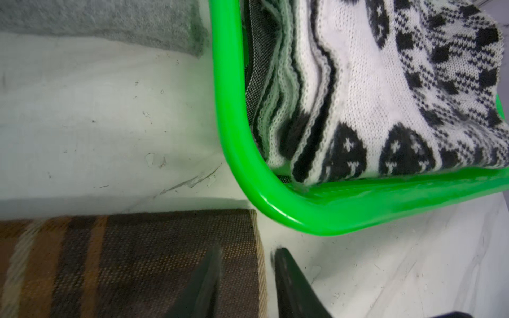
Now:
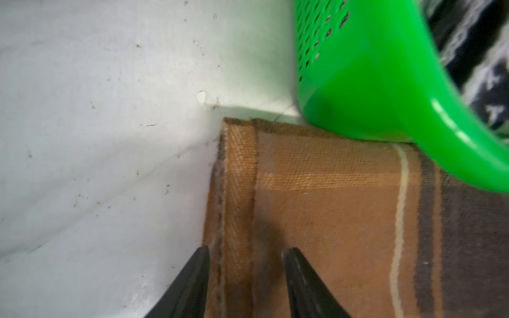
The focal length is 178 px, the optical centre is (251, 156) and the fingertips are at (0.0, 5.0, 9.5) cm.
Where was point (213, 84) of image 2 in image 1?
[160, 147]
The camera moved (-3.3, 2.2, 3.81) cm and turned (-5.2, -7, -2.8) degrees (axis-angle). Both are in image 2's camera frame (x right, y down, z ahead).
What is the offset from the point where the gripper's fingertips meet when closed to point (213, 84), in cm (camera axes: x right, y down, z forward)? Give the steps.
Match in image 1: (160, 147)
Lens distortion: small, but non-square pixels can throw off triangulation
Depth by eye ≈ 12.8 cm
Right of the camera ≈ -2.8 cm
Down from the camera ≈ -4.8 cm
From the fingertips = (right, down, depth) - fingertips = (-2.8, -4.8, 12.8) - (0.0, 5.0, 9.5) = (-2.8, -9.8, 3.3) cm
Between the fingers? no
